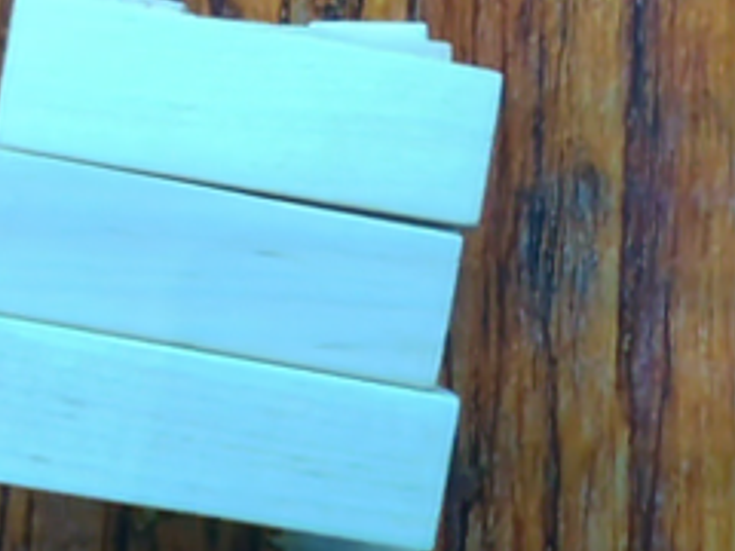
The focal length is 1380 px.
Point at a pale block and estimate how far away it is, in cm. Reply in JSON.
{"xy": [111, 417], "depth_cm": 21.1}
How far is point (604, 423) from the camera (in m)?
0.307
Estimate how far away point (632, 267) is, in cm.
30.7
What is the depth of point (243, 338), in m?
0.212
